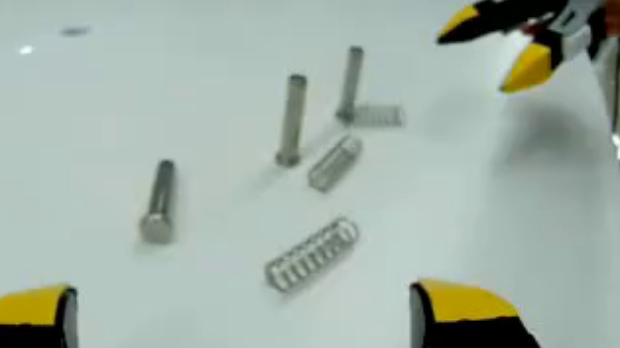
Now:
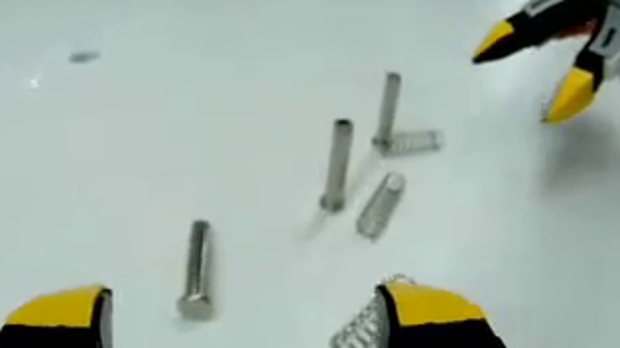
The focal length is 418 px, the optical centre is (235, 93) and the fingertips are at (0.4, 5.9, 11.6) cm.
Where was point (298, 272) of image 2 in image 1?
[248, 211]
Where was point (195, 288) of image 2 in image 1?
[156, 209]
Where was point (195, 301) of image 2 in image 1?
[156, 221]
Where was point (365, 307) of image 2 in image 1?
[304, 241]
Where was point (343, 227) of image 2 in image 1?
[295, 179]
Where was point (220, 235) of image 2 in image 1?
[183, 173]
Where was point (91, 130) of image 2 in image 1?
[74, 89]
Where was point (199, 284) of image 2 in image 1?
[160, 207]
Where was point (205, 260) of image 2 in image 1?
[167, 189]
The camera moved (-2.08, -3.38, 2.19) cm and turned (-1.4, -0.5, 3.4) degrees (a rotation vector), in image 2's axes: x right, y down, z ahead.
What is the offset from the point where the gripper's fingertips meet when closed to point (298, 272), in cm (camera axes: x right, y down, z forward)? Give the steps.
In image 1: (248, 211)
Lens distortion: too large to triangulate
Depth by eye ≈ 19.9 cm
Right of the camera ≈ 3.2 cm
Down from the camera ≈ 9.2 cm
Offset = (right, down, depth) − fingertips = (3.2, 9.2, 19.9) − (0.4, 5.9, 11.6) = (2.8, 3.3, 8.3) cm
Between the fingers? no
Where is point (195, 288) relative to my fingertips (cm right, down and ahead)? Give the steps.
In image 1: (156, 209)
Lens distortion: too large to triangulate
Depth by eye ≈ 17.7 cm
Right of the camera ≈ -1.8 cm
Down from the camera ≈ 8.9 cm
Offset = (right, down, depth) − fingertips = (-1.8, 8.9, 17.7) − (0.4, 5.9, 11.6) = (-2.2, 3.0, 6.1) cm
Between the fingers? no
